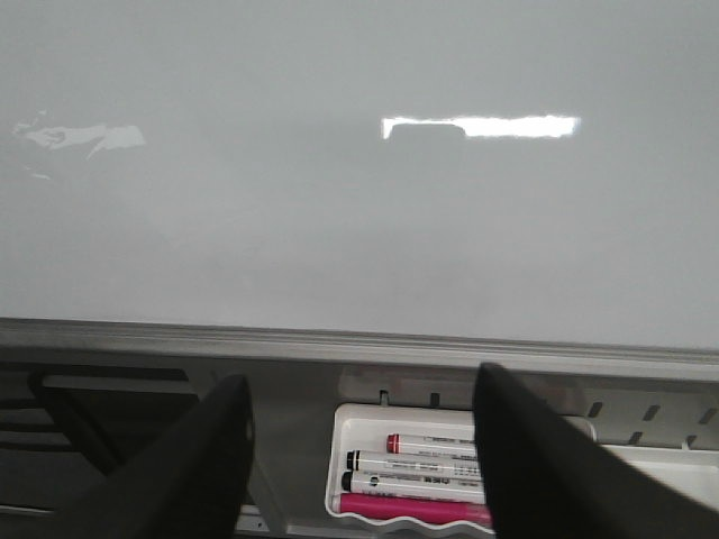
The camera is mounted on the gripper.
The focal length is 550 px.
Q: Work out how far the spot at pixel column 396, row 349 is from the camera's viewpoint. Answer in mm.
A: 319
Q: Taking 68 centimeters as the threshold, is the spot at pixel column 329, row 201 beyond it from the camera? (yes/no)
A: No
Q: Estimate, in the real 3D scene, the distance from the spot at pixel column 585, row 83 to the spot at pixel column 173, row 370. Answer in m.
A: 0.341
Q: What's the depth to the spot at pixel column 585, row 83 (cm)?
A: 26.9
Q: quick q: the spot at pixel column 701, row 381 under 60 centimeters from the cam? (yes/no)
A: Yes
